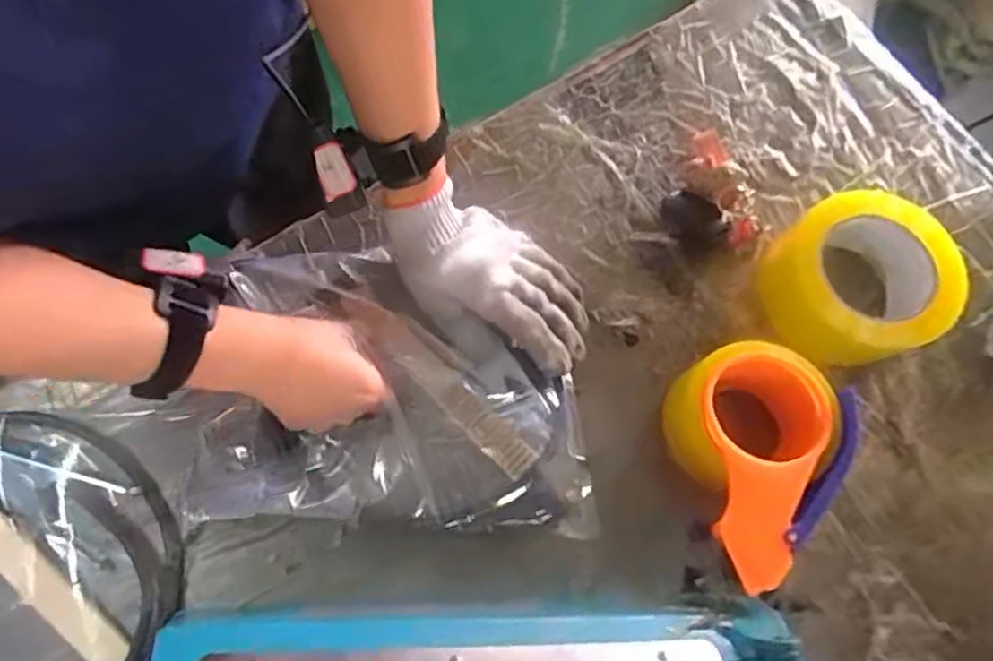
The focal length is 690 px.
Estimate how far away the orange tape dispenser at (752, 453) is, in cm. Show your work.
Edges: (750, 340), (752, 596)
Real span: about 17.4 cm
Span in pixels = sqrt((752 - 750)^2 + (596 - 340)^2) = 256 px
Distance = focal length * real span / span in pixels = 690 * 17.4 / 256 = 46.9 cm
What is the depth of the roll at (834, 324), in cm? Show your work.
Edges: (752, 279), (969, 279)
Real span: about 15.9 cm
Span in pixels = 969 - 752 = 217 px
Distance = focal length * real span / span in pixels = 690 * 15.9 / 217 = 50.6 cm
